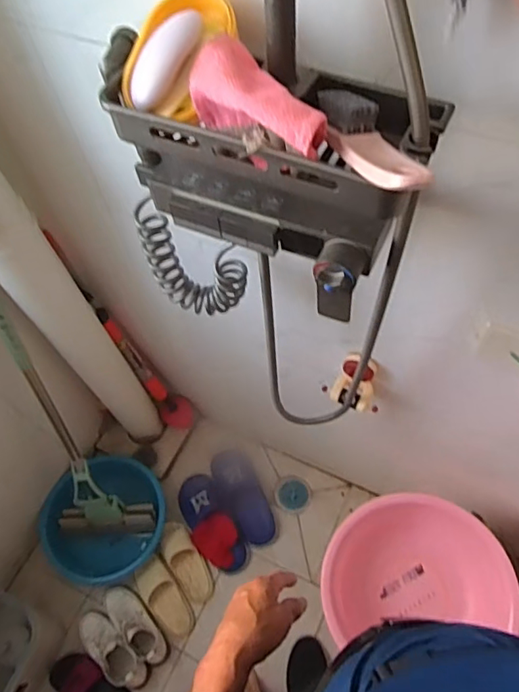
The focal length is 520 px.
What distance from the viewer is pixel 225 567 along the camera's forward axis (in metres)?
1.474

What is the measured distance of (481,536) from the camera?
1063 mm

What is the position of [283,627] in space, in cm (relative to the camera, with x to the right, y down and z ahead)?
(2.7, 31.7, 58.6)

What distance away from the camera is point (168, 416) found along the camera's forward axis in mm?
1658

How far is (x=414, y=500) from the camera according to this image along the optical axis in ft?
3.777

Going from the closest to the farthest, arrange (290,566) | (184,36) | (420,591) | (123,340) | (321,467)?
(184,36), (420,591), (123,340), (290,566), (321,467)

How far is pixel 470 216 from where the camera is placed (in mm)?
578

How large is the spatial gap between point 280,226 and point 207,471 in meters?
1.218

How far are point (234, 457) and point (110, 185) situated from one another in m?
0.912

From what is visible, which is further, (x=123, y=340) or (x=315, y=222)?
(x=123, y=340)

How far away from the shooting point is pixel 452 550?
1131 millimetres

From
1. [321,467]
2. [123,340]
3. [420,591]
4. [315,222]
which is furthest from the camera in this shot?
[321,467]

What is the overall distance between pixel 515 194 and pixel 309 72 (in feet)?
0.765

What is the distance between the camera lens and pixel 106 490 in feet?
4.718

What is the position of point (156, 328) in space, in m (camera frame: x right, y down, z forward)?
(-0.280, -0.047, 1.413)

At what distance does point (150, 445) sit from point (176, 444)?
0.272 feet

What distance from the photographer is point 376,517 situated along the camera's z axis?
115.6cm

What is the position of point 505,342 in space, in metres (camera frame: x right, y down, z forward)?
(0.326, -0.005, 0.692)

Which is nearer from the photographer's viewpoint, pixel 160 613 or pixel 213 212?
pixel 213 212

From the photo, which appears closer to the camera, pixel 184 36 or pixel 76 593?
pixel 184 36

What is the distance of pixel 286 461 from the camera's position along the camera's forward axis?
1.666 meters

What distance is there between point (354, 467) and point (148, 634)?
73.1 cm

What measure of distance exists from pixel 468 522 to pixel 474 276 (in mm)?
667
